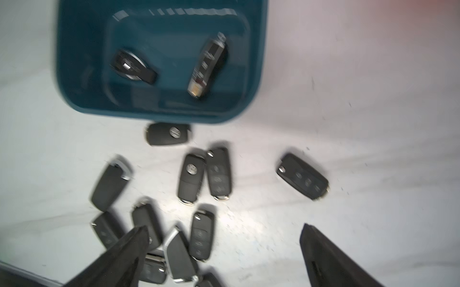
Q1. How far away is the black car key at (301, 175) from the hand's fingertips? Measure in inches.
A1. 5.7 in

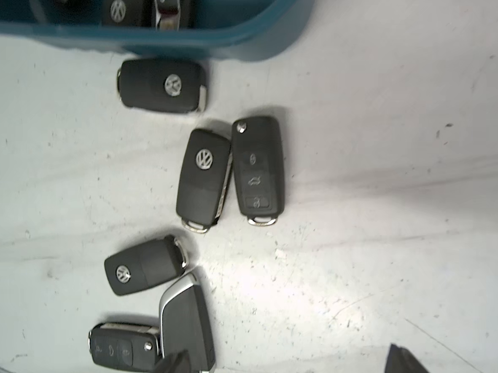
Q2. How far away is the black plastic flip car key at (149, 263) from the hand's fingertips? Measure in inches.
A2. 6.3 in

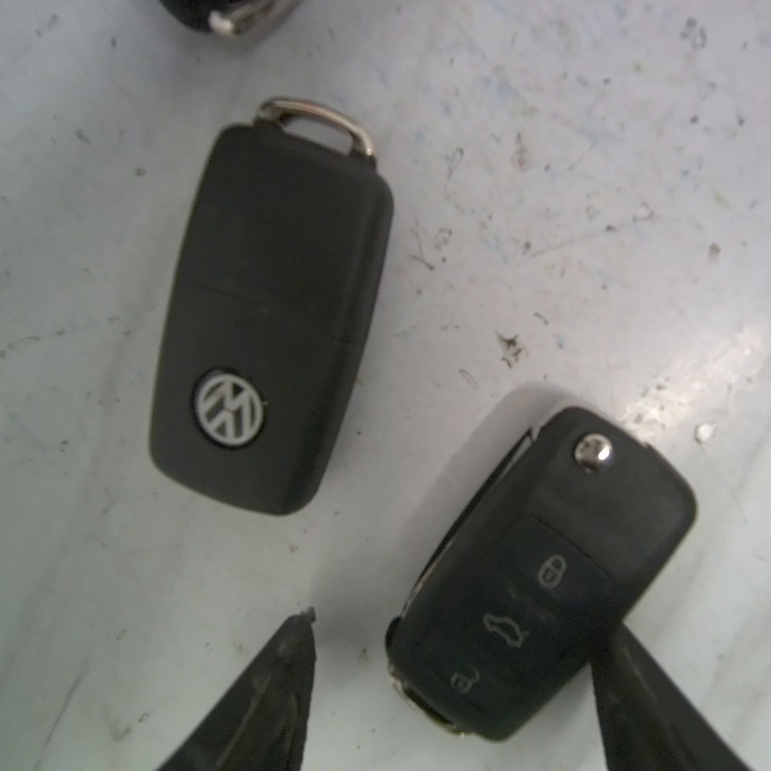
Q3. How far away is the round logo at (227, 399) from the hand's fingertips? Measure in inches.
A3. 2.5 in

